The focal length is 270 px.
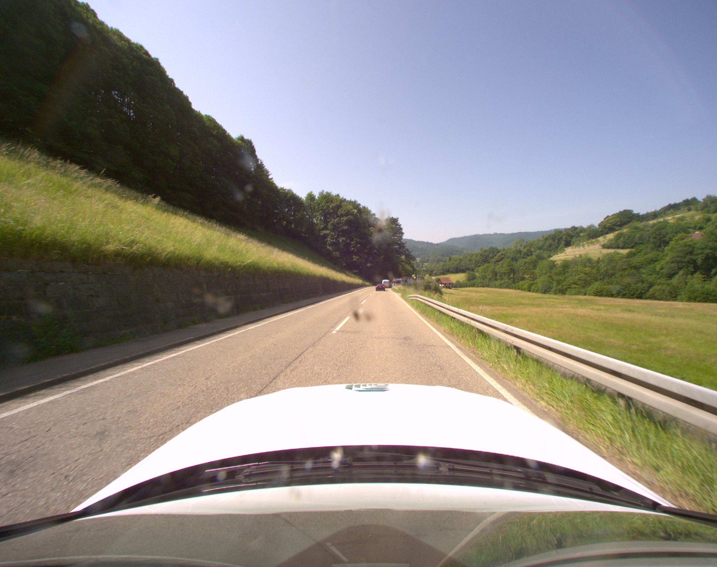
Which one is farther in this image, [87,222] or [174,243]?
[174,243]

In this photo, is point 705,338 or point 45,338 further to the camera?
point 705,338

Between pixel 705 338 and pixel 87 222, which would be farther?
pixel 705 338

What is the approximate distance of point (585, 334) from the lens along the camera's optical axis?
132 ft

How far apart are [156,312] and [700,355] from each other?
4789 cm

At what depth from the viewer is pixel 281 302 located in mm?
18129

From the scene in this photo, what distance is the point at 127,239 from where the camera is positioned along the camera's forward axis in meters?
7.74

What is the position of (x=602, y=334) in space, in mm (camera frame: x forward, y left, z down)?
(38832, -34609, 7473)

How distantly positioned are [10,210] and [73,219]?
4.44 ft

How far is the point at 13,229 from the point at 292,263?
16.5 m

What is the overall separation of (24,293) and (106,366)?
2.21 m

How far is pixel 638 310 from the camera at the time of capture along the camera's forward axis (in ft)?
202

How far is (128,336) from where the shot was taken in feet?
23.2

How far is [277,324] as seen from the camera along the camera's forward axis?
10.4m

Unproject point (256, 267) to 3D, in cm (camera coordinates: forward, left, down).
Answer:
(1526, 610, -82)

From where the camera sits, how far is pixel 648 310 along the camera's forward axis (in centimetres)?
6095

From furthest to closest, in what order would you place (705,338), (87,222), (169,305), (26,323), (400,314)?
(705,338)
(400,314)
(169,305)
(87,222)
(26,323)

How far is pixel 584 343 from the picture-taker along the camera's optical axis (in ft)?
118

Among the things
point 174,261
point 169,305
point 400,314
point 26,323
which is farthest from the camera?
point 400,314

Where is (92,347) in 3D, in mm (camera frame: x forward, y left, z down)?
(6206, 6260, 1502)

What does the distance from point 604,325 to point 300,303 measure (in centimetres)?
5000

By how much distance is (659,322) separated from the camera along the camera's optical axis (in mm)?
42440

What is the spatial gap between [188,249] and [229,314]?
10.0 feet
